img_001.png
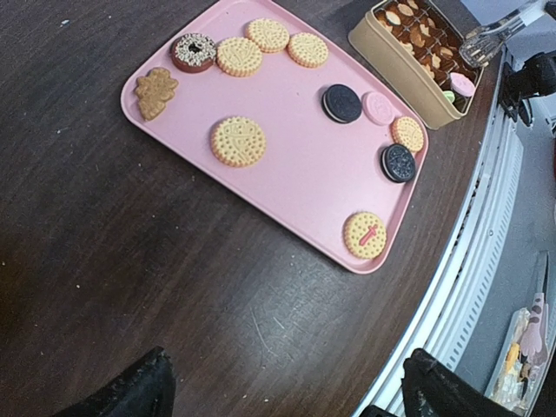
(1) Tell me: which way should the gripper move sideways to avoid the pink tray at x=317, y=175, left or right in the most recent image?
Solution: left
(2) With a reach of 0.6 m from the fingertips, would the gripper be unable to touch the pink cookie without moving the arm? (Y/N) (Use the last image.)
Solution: N
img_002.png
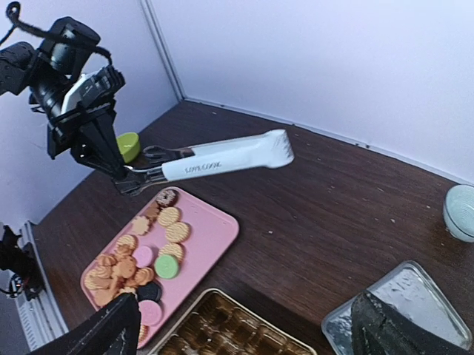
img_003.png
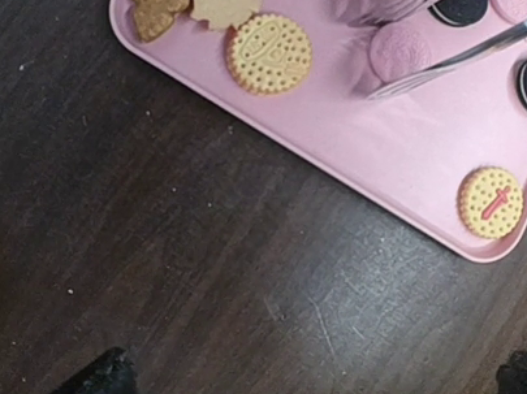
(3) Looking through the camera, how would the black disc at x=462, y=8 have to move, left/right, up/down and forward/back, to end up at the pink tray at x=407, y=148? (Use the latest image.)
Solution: left 0.042 m, down 0.096 m, back 0.004 m
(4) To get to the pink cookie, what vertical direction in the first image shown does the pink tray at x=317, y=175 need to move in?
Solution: up
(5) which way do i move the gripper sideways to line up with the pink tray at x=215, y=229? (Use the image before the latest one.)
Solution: left
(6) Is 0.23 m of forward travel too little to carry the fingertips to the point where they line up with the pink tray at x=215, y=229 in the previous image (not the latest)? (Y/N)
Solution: Y
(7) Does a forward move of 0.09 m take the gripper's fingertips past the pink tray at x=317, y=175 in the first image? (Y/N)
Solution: N
